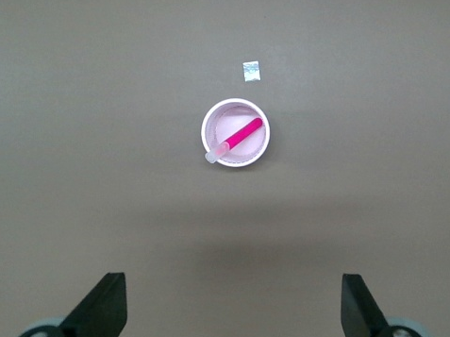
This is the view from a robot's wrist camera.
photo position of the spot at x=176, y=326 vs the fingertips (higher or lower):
lower
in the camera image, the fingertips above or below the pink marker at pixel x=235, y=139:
below
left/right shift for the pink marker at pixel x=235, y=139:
left: 2 centimeters
